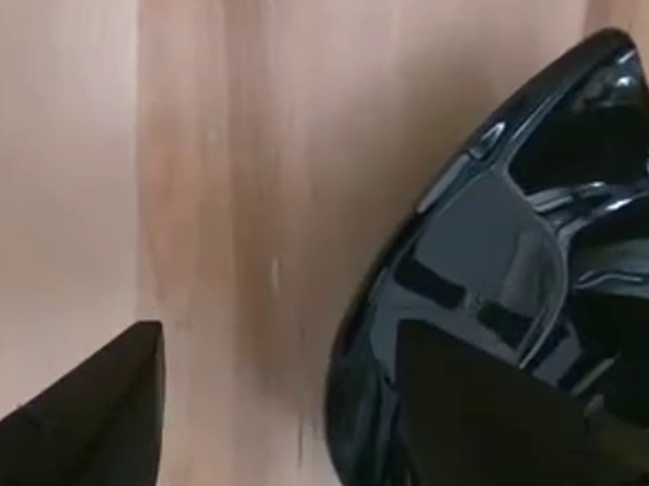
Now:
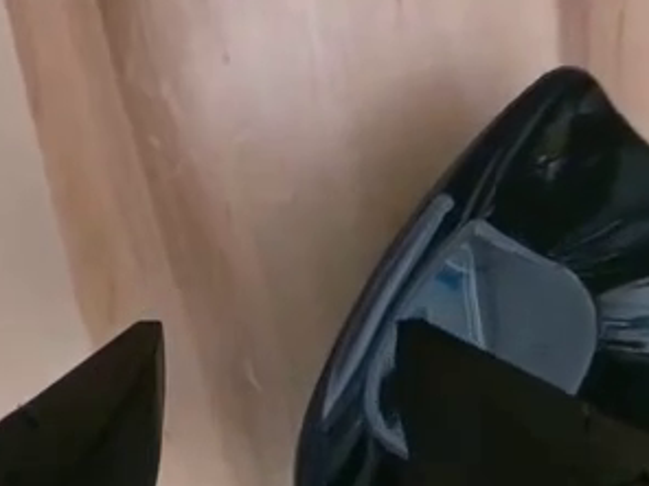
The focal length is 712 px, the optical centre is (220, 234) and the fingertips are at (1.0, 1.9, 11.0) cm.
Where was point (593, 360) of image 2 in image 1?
[565, 302]
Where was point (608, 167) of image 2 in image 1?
[626, 132]
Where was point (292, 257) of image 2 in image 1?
[336, 169]
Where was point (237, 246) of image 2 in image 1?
[292, 143]
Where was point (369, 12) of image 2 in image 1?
out of view
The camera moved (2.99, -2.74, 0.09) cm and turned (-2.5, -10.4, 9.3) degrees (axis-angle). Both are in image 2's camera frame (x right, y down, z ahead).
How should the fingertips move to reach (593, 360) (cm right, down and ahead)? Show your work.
Same point in image 1: (565, 302)
Lens distortion: small
Corrected for the turn = (565, 302) rotated by (2.5, 10.4, -9.3) degrees = (746, 203)
Disparity in y = 203 - 360 = -157 px
Pixels from centre = 203 - 234 = -31 px
Depth = (focal length · move down - pixels from centre · move ahead) / disparity = (712 · (-2.74) - (-31) · 0.09) / (-157) = (-1950.88 - (-2.79)) / (-157) = -1948.09 / (-157) = 12.4 cm
Right of the camera = (x - centre x) · depth / focal length = (593 - 220) · 12.4 / 712 = 6.5 cm
Down from the camera = (y - centre y) · depth / focal length = (360 - 234) · 12.4 / 712 = 2.2 cm
Offset = (right, down, depth) - fingertips = (6.5, 2.2, 12.4) - (1.0, 1.9, 11.0) = (5.5, 0.3, 1.4) cm
If I closed now, would that point be between the fingertips? no
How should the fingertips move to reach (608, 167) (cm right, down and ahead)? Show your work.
Same point in image 1: (626, 132)
Lens distortion: small
Corrected for the turn = (626, 132) rotated by (2.5, 10.4, -9.3) degrees = (795, -1)
Disparity in x = 795 - 608 = 187 px
Pixels from centre = 795 - 220 = 575 px
Depth = (focal length · move right - pixels from centre · move ahead) / disparity = (712 · 2.99 - 575 · 0.09) / 187 = (2128.88 - 51.75) / 187 = 2077.13 / 187 = 11.1 cm
Right of the camera = (x - centre x) · depth / focal length = (608 - 220) · 11.1 / 712 = 6.0 cm
Down from the camera = (y - centre y) · depth / focal length = (167 - 234) · 11.1 / 712 = -1.0 cm
Offset = (right, down, depth) - fingertips = (6.0, -1.0, 11.1) - (1.0, 1.9, 11.0) = (5.0, -2.9, 0.1) cm
If I closed now, would that point be between the fingertips? no
